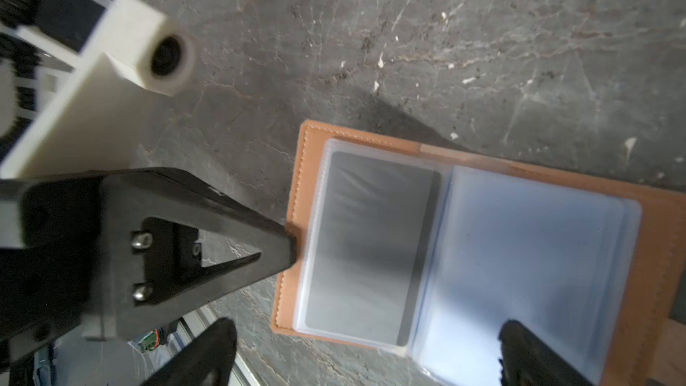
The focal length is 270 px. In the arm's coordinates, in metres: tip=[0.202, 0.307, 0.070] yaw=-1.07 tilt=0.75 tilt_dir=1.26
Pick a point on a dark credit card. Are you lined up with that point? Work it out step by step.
Dark credit card: pixel (366, 244)
Spot straight below the gripper: (410, 294)
Gap right in the image ≈ -0.018 m
Gap up in the image ≈ 0.022 m
Image right, in the arm's axes = (cos(yaw), sin(yaw)) = (cos(-1.07), sin(-1.07)) = (0.480, -0.877)
Image up, in the arm's axes = (-sin(yaw), cos(yaw)) = (0.877, 0.480)
Move = gap right × image right + gap up × image up = -0.018 × (0.480, -0.877) + 0.022 × (0.877, 0.480) = (0.011, 0.026) m
Goal = tip + move = (0.202, 0.307) + (0.011, 0.026) = (0.213, 0.333) m
Distance to move = √(0.011² + 0.026²) = 0.028 m
Lined up (within 0.02 m)? 0.028 ≥ 0.02, so no
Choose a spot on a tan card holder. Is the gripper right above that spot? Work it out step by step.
Tan card holder: pixel (664, 254)
Spot straight below the gripper: (410, 294)
Gap right in the image ≈ 0.089 m
Gap up in the image ≈ 0.024 m
Image right, in the arm's axes = (cos(yaw), sin(yaw)) = (cos(-1.07), sin(-1.07)) = (0.480, -0.877)
Image up, in the arm's axes = (-sin(yaw), cos(yaw)) = (0.877, 0.480)
Move = gap right × image right + gap up × image up = 0.089 × (0.480, -0.877) + 0.024 × (0.877, 0.480) = (0.064, -0.067) m
Goal = tip + move = (0.202, 0.307) + (0.064, -0.067) = (0.266, 0.240) m
Distance to move = √(0.064² + (-0.067)²) = 0.093 m
Lined up (within 0.02 m)? 0.093 ≥ 0.02, so no
